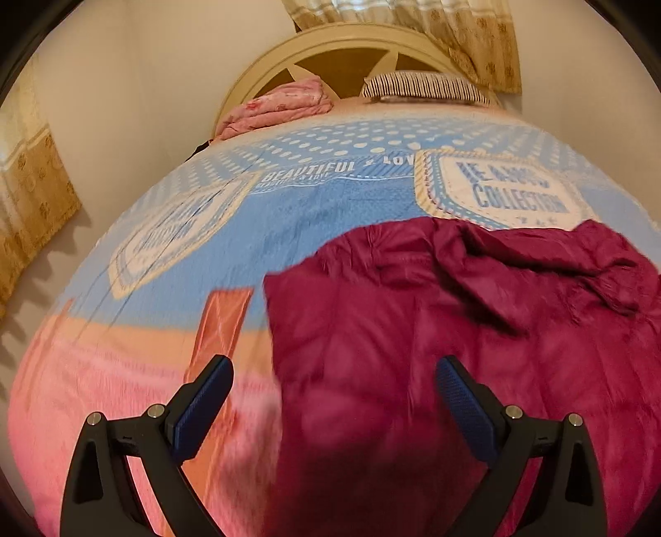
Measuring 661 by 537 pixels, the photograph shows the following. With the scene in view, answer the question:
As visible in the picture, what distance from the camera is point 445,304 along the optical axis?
143 millimetres

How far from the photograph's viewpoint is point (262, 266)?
249mm

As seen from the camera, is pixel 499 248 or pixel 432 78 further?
pixel 432 78

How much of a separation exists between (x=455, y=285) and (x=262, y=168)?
0.482 m

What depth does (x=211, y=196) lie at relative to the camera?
439 millimetres

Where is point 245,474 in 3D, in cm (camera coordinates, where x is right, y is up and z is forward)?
(-5.4, -11.8, 11.8)

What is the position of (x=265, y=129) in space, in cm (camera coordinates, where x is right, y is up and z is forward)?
(-28.7, 65.1, 90.0)

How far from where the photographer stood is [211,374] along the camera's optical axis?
85mm

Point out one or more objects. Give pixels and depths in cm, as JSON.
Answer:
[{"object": "bedspread", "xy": [314, 207], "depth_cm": 31.0}, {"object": "blurred jacket", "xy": [475, 331], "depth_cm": 13.0}]

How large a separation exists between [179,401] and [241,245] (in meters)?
0.239

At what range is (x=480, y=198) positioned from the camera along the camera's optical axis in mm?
279

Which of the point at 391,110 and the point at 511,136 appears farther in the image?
the point at 391,110

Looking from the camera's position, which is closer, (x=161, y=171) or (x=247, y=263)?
(x=247, y=263)

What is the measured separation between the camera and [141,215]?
1.696ft

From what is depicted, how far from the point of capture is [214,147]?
3.037 ft

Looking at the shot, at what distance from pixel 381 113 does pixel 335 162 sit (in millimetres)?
559

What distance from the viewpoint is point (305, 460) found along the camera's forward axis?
98mm

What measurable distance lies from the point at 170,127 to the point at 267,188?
6.167 ft
